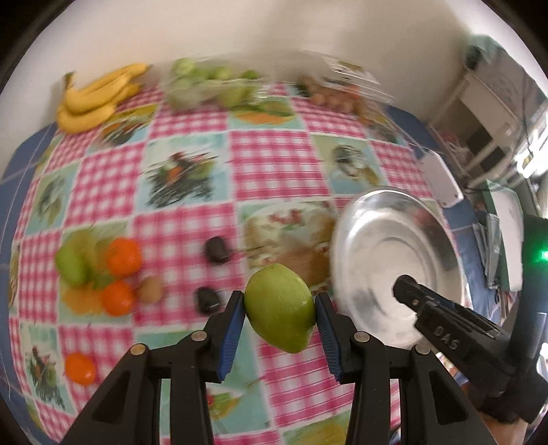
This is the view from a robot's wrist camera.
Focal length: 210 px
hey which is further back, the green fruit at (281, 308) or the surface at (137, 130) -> surface at (137, 130)
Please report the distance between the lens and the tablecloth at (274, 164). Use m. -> 0.261
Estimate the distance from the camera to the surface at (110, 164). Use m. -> 0.213
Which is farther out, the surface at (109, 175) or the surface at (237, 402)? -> surface at (109, 175)
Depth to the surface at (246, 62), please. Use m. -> 0.304
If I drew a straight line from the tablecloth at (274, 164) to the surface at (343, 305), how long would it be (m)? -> 0.189
